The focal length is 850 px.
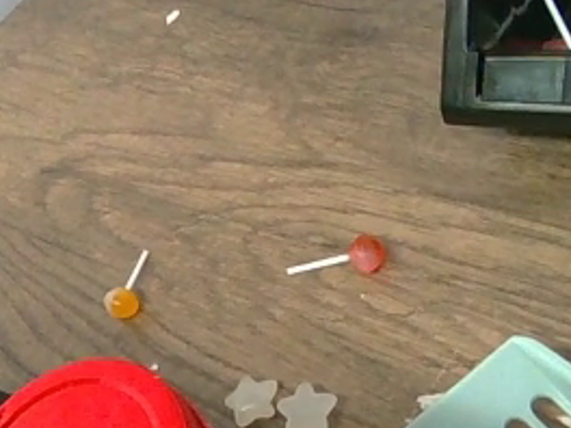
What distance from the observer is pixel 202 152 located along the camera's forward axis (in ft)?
1.454

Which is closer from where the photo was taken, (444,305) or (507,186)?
(444,305)

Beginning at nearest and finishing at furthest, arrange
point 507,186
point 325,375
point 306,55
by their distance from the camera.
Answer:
1. point 325,375
2. point 507,186
3. point 306,55

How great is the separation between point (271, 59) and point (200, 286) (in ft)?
0.511

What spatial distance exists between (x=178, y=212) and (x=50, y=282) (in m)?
0.075

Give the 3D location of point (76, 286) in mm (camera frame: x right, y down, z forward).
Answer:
(-104, 36, 410)

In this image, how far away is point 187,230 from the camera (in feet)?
1.332

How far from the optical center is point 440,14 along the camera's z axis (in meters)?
0.444

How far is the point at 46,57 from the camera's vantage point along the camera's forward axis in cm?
59.0

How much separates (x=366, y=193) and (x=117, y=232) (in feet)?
0.427

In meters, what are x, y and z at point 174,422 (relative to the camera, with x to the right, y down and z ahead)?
(-0.023, 0.043, 0.169)

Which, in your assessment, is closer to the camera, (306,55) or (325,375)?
(325,375)

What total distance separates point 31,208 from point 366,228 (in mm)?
209

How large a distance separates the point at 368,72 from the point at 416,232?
113mm

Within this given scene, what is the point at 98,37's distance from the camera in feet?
1.891

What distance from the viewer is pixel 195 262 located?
390mm

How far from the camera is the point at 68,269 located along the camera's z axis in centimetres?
42.1

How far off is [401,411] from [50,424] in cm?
15.0

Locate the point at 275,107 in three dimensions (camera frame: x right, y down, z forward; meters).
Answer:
(-0.006, -0.055, 0.446)

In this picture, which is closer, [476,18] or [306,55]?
[476,18]

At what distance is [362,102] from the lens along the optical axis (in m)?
0.420

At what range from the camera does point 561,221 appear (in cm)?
33.0

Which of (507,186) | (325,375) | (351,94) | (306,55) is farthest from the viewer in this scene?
(306,55)
